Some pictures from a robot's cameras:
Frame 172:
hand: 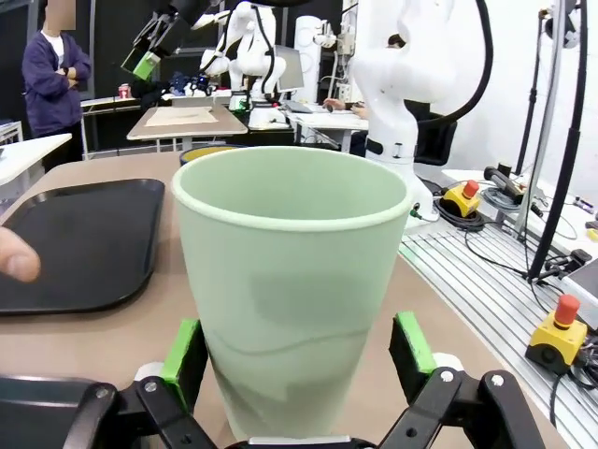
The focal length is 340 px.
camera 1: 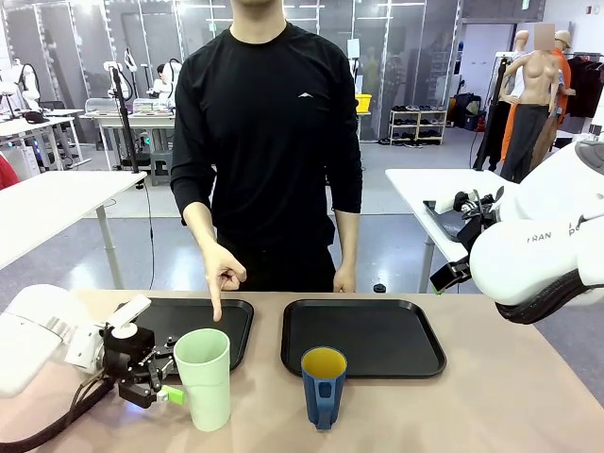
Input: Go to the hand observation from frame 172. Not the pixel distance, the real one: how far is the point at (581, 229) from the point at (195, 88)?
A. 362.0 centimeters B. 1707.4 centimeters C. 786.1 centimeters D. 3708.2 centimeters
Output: A
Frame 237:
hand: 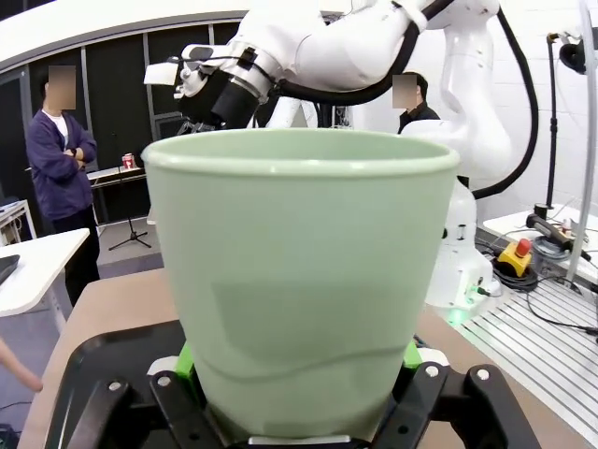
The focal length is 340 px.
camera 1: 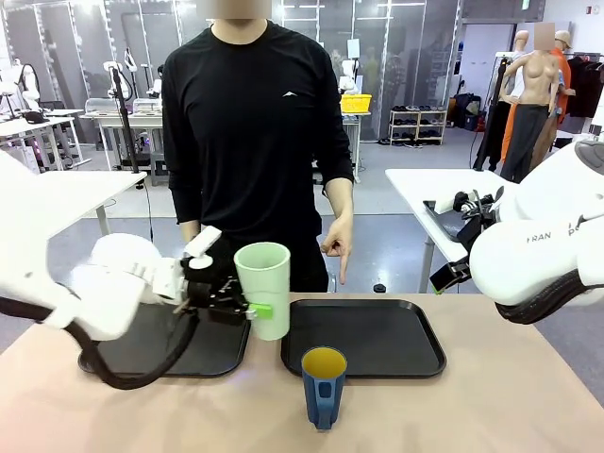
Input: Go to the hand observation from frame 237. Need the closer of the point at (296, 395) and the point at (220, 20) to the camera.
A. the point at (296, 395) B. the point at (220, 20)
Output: A
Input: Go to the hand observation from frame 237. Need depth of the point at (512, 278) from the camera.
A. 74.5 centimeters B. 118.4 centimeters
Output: A
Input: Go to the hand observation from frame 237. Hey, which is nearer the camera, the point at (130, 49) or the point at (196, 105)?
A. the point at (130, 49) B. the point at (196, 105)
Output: B
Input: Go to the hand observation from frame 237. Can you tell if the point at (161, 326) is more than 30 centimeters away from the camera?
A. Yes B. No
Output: A
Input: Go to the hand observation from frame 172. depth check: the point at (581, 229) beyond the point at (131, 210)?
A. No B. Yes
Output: B
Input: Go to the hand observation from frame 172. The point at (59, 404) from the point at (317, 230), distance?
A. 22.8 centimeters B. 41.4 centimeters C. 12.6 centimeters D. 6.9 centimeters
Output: A
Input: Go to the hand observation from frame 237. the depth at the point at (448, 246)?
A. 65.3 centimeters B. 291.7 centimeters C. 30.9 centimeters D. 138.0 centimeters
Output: A
